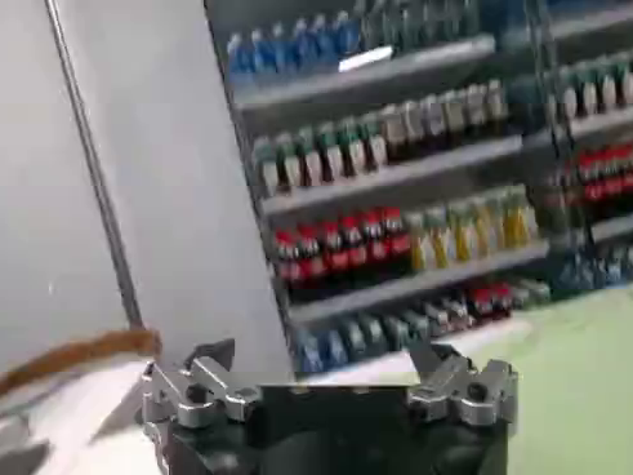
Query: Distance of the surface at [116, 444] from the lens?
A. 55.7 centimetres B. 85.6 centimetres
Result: A.
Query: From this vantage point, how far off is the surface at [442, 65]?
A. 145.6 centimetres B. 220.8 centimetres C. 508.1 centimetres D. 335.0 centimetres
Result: A.
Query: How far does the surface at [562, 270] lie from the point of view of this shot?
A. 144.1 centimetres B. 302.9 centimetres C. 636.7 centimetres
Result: A.
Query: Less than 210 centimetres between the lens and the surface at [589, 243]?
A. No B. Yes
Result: B.
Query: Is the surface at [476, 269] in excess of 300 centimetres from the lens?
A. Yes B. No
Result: B.
